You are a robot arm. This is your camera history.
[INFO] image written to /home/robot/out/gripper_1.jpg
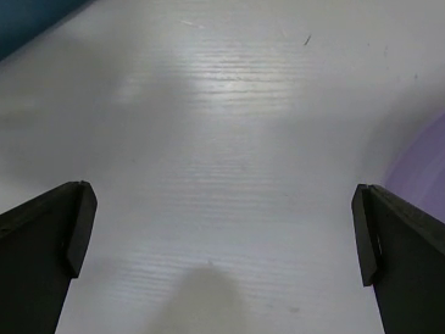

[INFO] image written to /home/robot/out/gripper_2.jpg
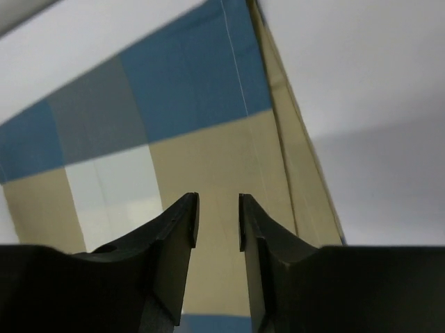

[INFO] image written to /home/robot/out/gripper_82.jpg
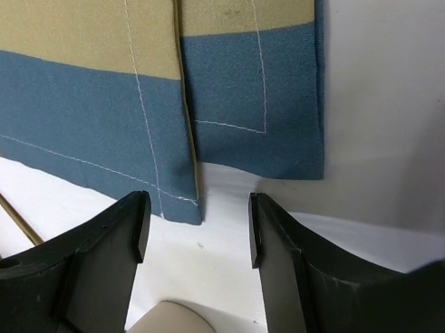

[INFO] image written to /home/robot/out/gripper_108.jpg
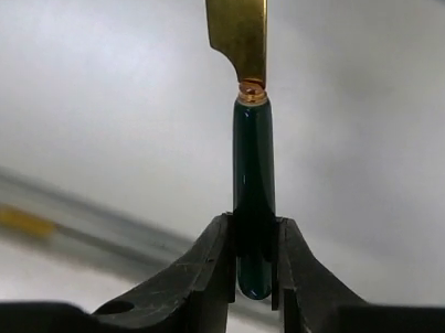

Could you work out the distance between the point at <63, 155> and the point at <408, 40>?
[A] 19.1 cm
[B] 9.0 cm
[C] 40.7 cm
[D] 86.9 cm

[A] 19.1 cm

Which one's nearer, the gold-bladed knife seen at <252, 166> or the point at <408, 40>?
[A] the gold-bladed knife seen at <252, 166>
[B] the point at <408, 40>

[A] the gold-bladed knife seen at <252, 166>

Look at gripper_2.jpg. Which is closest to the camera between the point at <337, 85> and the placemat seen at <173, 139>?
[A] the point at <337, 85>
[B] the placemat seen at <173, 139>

[A] the point at <337, 85>

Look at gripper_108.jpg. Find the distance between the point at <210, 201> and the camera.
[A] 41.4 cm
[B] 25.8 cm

[B] 25.8 cm

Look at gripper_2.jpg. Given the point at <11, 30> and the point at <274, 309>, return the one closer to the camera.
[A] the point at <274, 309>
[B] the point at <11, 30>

[A] the point at <274, 309>

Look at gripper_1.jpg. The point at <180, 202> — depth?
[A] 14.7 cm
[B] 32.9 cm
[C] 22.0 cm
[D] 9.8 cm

[B] 32.9 cm

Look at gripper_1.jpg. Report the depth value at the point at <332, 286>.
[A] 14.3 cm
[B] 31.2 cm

[B] 31.2 cm

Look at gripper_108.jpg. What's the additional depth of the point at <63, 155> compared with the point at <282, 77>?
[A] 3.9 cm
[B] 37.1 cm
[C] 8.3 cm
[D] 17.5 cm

[A] 3.9 cm

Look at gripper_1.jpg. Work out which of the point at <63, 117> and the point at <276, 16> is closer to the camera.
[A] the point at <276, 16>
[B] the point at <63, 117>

[A] the point at <276, 16>

